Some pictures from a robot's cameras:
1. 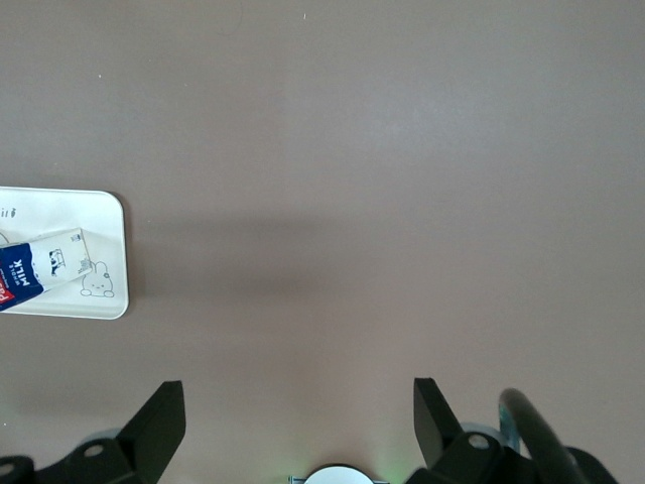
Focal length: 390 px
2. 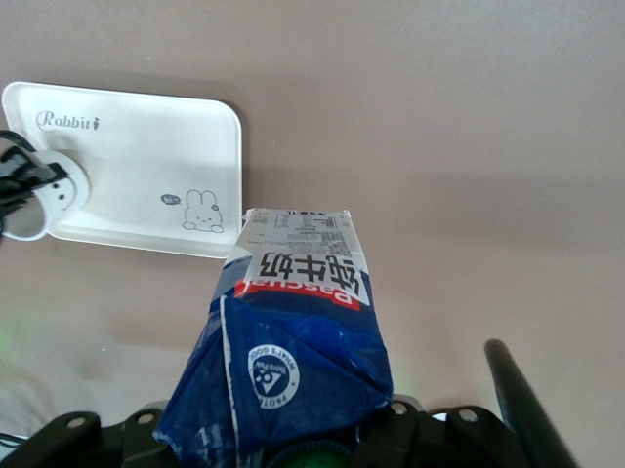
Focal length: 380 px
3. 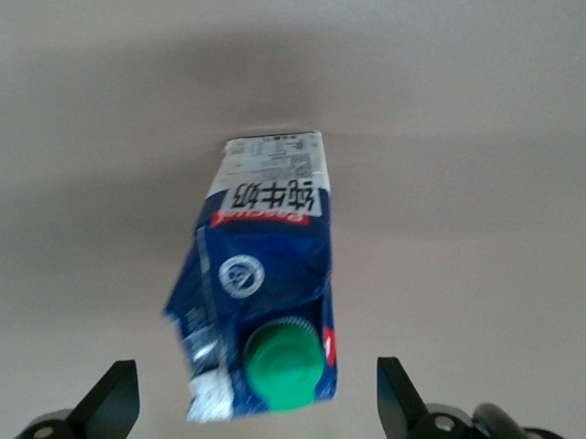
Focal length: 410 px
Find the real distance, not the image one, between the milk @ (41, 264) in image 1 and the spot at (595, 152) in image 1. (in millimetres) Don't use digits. eight hundred twenty-nine millimetres
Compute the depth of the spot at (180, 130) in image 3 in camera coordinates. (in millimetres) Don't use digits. three hundred nineteen millimetres
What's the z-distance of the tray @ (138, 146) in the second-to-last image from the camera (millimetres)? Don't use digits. four hundred eighty-six millimetres
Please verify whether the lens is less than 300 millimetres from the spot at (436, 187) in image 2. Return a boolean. false
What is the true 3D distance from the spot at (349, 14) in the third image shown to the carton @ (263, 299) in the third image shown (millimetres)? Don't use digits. two hundred eighteen millimetres
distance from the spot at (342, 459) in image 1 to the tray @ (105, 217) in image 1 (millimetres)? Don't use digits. five hundred eighty-nine millimetres
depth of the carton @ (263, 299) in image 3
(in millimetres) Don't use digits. one hundred sixty-two millimetres
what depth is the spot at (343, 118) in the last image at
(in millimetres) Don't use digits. three hundred fifteen millimetres
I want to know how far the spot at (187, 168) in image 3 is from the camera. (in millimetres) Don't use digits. three hundred thirty-three millimetres
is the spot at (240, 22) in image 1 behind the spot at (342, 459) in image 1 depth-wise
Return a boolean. false
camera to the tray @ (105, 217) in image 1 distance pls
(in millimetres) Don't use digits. six hundred thirty-four millimetres
